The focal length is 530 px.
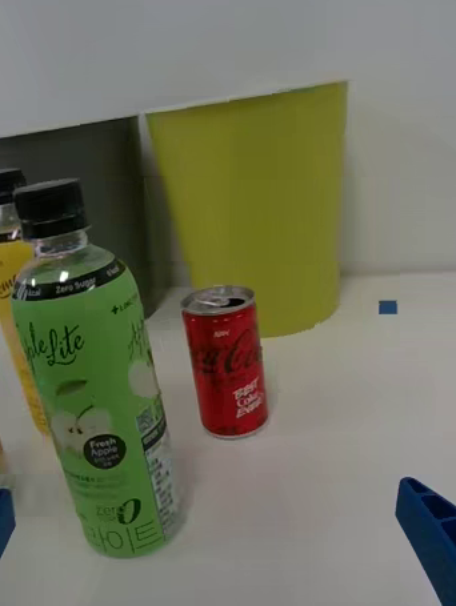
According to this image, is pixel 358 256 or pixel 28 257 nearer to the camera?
pixel 28 257

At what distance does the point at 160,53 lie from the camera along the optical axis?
60.4cm

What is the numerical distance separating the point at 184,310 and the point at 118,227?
9.27 inches

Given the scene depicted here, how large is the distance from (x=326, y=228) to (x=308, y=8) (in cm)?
23.0

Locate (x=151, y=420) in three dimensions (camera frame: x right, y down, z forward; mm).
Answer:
(-40, 62, 269)

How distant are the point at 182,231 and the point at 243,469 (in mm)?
271

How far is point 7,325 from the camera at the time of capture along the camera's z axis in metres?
0.375

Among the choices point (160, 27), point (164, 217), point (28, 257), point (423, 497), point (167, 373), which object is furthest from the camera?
point (164, 217)

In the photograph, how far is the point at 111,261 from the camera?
24.7 centimetres

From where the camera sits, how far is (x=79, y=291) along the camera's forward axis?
0.232 m

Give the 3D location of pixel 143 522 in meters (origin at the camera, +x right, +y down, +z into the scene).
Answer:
(-0.047, 0.122, 0.278)

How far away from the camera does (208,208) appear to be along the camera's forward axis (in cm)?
49.4

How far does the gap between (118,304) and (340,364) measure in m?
0.275

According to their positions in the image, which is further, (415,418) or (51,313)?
(415,418)

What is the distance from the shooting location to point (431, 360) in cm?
45.0

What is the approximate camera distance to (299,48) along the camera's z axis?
574 mm

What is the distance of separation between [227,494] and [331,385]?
0.148 meters

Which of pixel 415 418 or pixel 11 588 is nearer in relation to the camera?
pixel 11 588

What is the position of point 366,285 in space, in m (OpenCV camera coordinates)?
(0.163, -0.019, 0.631)

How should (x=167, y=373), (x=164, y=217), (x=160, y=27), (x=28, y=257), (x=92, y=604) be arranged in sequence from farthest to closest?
(x=164, y=217) > (x=160, y=27) > (x=167, y=373) > (x=28, y=257) > (x=92, y=604)

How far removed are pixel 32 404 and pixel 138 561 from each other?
0.170m

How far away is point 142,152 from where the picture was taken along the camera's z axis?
2.085 feet

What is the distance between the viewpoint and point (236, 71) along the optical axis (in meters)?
0.596
